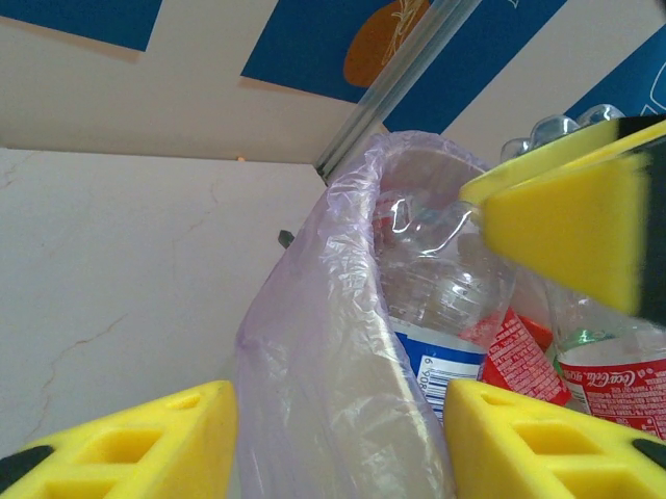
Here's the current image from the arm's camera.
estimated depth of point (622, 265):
8.5 cm
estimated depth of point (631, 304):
8.6 cm
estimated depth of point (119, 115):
48.2 cm
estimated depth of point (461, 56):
63.3 cm
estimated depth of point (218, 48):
47.8 cm
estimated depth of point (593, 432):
6.6 cm
